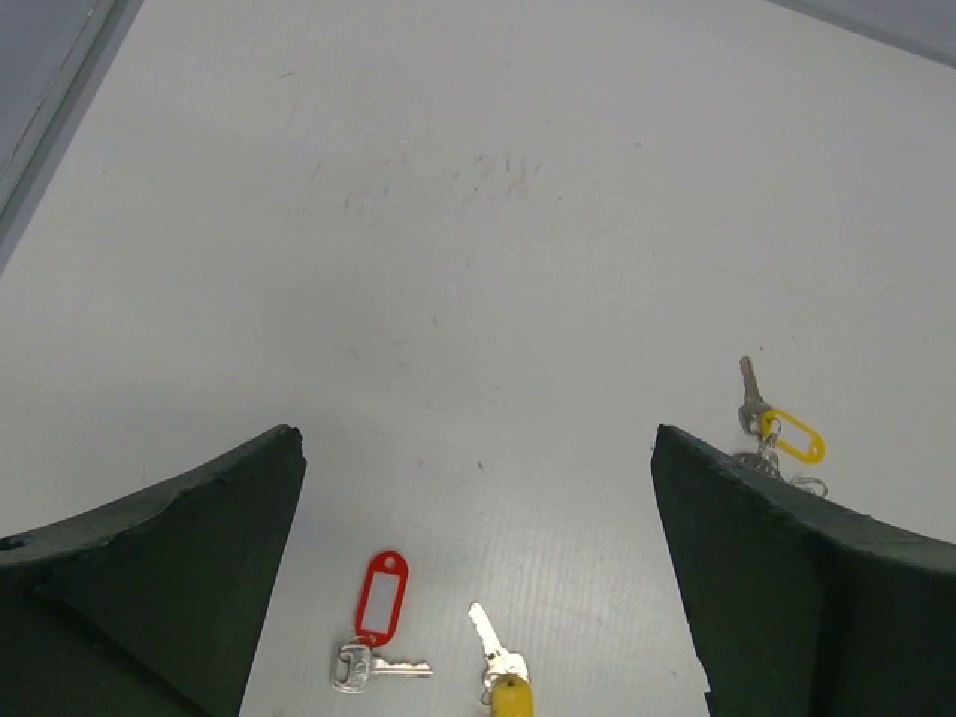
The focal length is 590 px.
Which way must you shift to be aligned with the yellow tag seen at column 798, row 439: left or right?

right

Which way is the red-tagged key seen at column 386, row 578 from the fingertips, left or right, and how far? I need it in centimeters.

5.1 left

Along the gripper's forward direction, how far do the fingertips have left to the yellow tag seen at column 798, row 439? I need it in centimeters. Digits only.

12.8

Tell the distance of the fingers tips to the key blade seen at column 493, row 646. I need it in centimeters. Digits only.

21.8

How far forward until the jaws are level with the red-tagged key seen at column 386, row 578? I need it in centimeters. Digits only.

3.2

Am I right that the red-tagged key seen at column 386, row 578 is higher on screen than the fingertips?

no

